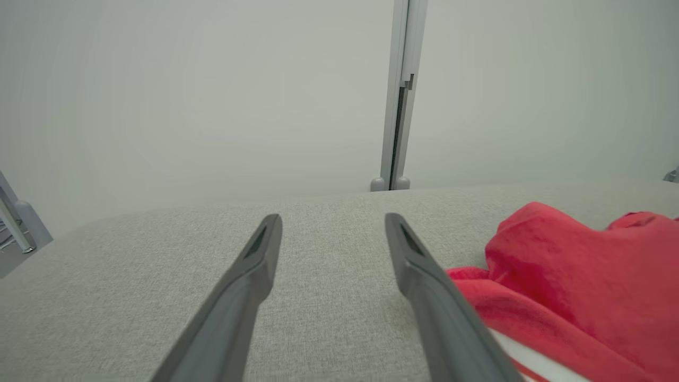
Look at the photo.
Seen from the camera, the surface at (403,89) lies at a depth of 63.7 centimetres.
Of the surface at (618,186) and the garment at (572,281), the one farther from the camera is the surface at (618,186).
Along the camera's viewing axis, the surface at (564,296) is 14.5 centimetres out.
From the lens, the surface at (226,248) is about 28.1 centimetres away.
The depth of the surface at (74,224) is 69.3 centimetres.
